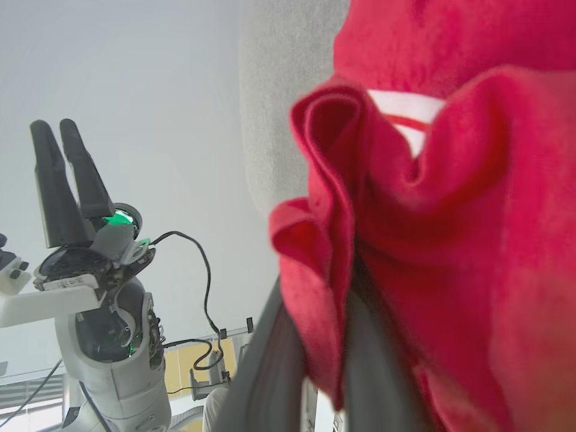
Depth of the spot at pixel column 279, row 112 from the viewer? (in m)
About 0.293 m.

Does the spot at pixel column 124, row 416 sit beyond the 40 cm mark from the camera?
No

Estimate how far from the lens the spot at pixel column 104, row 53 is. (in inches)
26.0 in.

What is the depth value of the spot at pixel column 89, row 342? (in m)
It's 0.237 m away.

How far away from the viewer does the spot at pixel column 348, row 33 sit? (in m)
The spot at pixel column 348, row 33 sits about 0.125 m away.

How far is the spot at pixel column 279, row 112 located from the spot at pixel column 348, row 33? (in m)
roughly 0.173 m

